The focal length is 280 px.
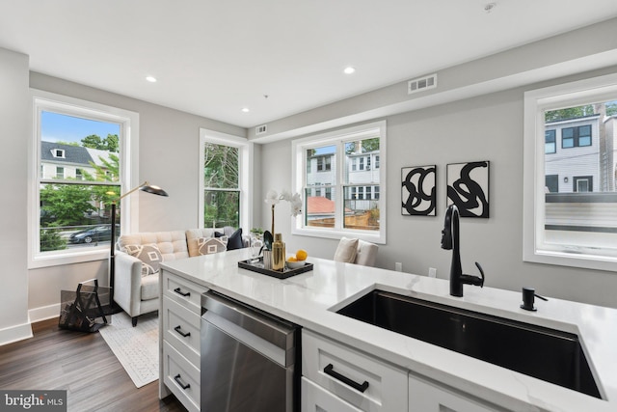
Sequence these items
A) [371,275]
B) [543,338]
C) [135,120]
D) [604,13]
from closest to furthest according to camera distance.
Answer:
[543,338] < [371,275] < [604,13] < [135,120]

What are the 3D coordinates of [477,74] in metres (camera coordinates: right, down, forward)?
(1.65, -1.28, 2.70)

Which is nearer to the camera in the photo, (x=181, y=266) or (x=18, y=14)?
(x=181, y=266)

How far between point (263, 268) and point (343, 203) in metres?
2.88

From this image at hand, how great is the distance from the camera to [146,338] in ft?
8.93

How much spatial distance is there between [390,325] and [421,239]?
7.33ft

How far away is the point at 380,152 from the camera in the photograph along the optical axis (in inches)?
148

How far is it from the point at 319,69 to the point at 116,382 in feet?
10.8

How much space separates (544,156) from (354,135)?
224 cm

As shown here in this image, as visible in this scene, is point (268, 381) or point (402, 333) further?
point (402, 333)

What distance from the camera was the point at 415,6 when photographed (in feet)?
6.63

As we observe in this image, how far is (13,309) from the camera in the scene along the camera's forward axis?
2672 millimetres

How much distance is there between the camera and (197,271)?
169 cm

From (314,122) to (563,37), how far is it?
271 centimetres

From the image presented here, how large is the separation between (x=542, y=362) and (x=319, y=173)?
3916 mm

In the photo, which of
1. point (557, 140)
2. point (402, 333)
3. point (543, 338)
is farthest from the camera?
point (557, 140)

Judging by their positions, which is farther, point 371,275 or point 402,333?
point 371,275

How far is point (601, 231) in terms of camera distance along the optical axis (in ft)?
8.32

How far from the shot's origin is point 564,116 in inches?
106

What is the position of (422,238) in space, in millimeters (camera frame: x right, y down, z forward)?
(1399, 401, 3393)

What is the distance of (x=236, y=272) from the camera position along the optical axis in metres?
1.68

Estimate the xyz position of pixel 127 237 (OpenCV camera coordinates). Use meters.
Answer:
(-2.24, 0.39, 3.43)

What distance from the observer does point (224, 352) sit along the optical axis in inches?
52.5
